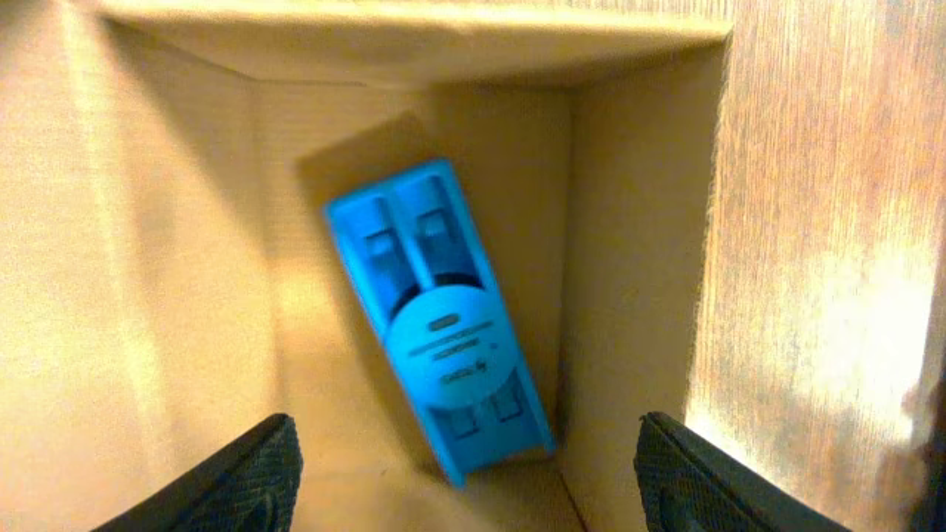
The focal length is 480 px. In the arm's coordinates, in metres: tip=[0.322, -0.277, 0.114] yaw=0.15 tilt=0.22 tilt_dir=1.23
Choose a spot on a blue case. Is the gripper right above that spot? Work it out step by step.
Blue case: at (408, 244)
Going straight down, the gripper lands at: (445, 289)
Gap right in the image ≈ -0.013 m
Gap up in the image ≈ 0.018 m
Image right, in the arm's axes = (cos(yaw), sin(yaw)) = (cos(0.15), sin(0.15)) = (0.989, 0.149)
Image up, in the arm's axes = (-sin(yaw), cos(yaw)) = (-0.149, 0.989)
Move = gap right * image right + gap up * image up = -0.013 * (0.989, 0.149) + 0.018 * (-0.149, 0.989) = (-0.016, 0.016) m
Target = tip + move = (0.322, -0.277) + (-0.016, 0.016) = (0.306, -0.261) m
Distance to move = sqrt((-0.016)^2 + 0.016^2) = 0.023 m
Lined up (within 0.02 m)? 0.023 >= 0.02, so no
